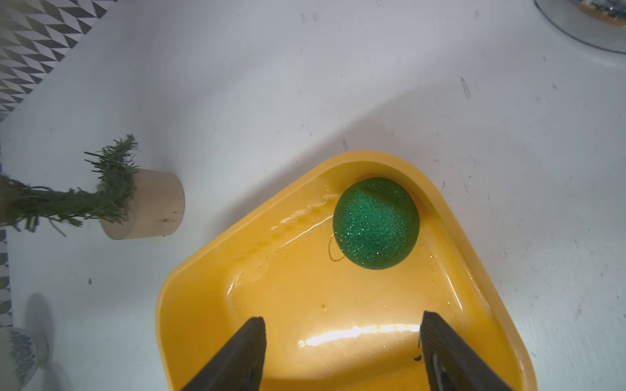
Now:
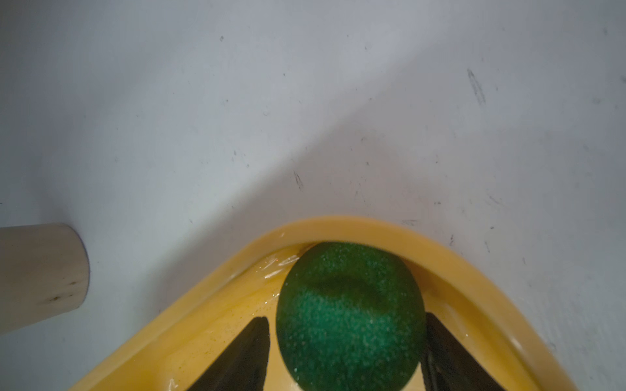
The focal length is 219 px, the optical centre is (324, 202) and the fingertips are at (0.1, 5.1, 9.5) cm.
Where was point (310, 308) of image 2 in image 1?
[359, 203]
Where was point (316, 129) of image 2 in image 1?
[359, 111]
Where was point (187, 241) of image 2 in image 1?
[260, 185]
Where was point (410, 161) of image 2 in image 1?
[420, 133]
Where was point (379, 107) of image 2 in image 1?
[402, 98]
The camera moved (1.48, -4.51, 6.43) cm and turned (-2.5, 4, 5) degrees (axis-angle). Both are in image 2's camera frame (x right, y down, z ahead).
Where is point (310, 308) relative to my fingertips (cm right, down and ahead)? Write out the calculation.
Match in image 1: (359, 203)
Lens distortion: small
Corrected for the turn = (359, 203) rotated by (2.5, -4, -5) degrees = (343, 191)
Parallax in y = 191 − 308 = -117 px
Pixels from centre = 191 − 202 = -11 px
Depth = (focal length × move down − pixels from centre × move ahead) / parallax = (219 × (-4.51) − (-11) × 6.43) / (-117) = (-987.69 − (-70.73)) / (-117) = -916.96 / (-117) = 7.8 cm
Right of the camera ≈ -0.5 cm
Down from the camera ≈ 3.6 cm
From the fingertips = (right, down, depth) − fingertips = (-0.5, 3.6, 7.8) − (0.1, 5.1, 9.5) = (-0.6, -1.5, -1.7) cm
If I closed now, would that point be between the fingertips? no
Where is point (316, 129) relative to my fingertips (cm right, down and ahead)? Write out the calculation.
Match in image 1: (359, 111)
Lens distortion: small, but non-square pixels can throw off triangulation
Depth by eye ≈ 12.7 cm
Right of the camera ≈ -0.5 cm
Down from the camera ≈ -3.9 cm
From the fingertips = (right, down, depth) − fingertips = (-0.5, -3.9, 12.7) − (0.1, 5.1, 9.5) = (-0.6, -9.0, 3.2) cm
If I closed now, would that point be between the fingertips? no
